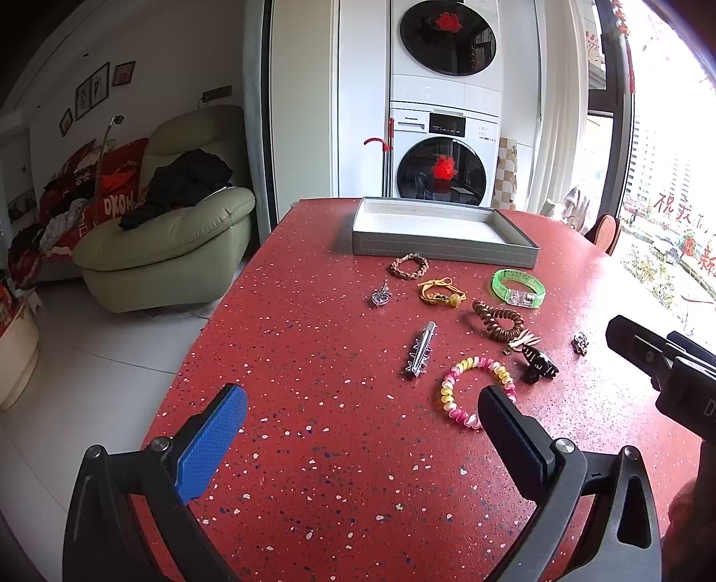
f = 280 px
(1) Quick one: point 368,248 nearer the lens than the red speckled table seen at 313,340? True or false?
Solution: False
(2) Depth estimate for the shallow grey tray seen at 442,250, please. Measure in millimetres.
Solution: 375 millimetres
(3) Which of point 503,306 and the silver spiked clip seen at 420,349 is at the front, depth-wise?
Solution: The silver spiked clip seen at 420,349
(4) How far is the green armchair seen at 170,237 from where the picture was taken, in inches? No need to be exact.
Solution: 33 inches
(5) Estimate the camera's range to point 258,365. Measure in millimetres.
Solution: 229 millimetres
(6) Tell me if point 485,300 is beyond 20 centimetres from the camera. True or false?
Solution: True
